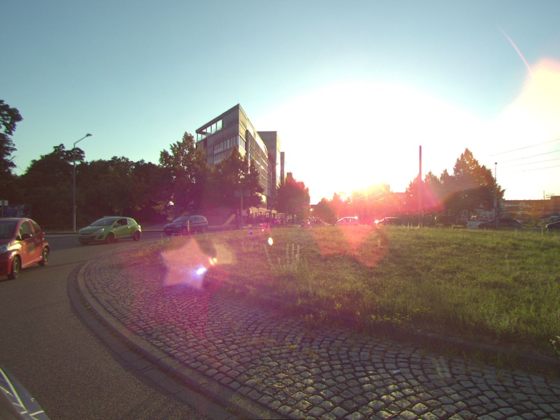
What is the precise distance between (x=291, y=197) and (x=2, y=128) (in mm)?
50824

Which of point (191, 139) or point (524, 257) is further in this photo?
point (191, 139)

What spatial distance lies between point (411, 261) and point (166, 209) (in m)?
42.3

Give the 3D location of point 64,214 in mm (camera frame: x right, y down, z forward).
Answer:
(-32125, 564, 52611)

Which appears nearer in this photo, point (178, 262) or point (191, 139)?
point (178, 262)

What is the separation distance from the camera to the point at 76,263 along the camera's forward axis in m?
11.4

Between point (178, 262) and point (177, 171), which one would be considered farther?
point (177, 171)

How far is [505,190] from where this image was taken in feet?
216

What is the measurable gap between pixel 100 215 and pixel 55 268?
7045 centimetres

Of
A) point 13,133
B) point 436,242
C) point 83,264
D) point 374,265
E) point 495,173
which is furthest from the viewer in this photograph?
point 495,173

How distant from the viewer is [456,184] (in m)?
67.7

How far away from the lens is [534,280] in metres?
6.04

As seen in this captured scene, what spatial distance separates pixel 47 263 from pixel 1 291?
4.24 m

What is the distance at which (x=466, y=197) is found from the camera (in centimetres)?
6738

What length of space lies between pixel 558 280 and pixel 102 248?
17405mm

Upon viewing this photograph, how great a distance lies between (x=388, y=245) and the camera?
12205mm

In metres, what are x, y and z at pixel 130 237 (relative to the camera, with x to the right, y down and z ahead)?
(-8.87, 1.60, 20.84)

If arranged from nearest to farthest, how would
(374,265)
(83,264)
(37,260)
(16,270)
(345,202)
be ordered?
1. (374,265)
2. (16,270)
3. (37,260)
4. (83,264)
5. (345,202)

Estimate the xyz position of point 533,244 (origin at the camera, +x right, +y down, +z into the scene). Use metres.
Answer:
(8.25, 1.10, 11.22)

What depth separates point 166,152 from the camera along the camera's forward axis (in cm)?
4885

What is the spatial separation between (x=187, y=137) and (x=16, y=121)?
20002mm

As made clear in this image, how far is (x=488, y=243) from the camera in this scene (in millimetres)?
12491

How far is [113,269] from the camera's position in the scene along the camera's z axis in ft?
30.4
